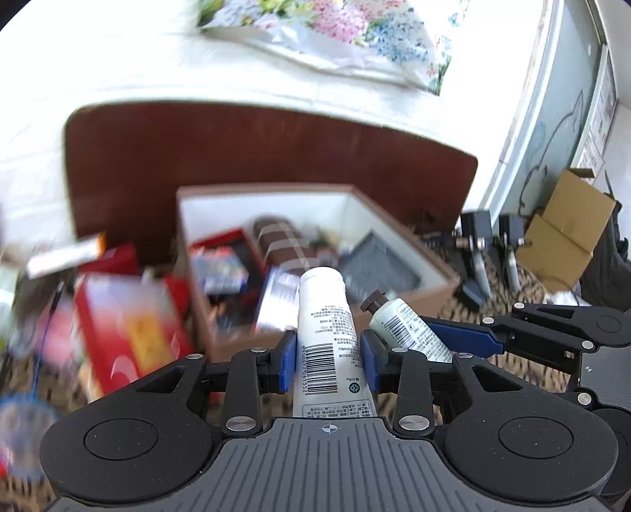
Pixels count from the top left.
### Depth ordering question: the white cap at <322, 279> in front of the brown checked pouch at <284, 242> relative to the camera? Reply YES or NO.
YES

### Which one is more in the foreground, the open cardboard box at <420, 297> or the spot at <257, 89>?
the open cardboard box at <420, 297>

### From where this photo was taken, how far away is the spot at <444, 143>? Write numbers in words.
twenty-four inches

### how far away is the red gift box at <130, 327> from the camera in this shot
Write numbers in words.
eight inches

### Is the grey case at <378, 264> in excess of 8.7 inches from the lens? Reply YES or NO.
YES

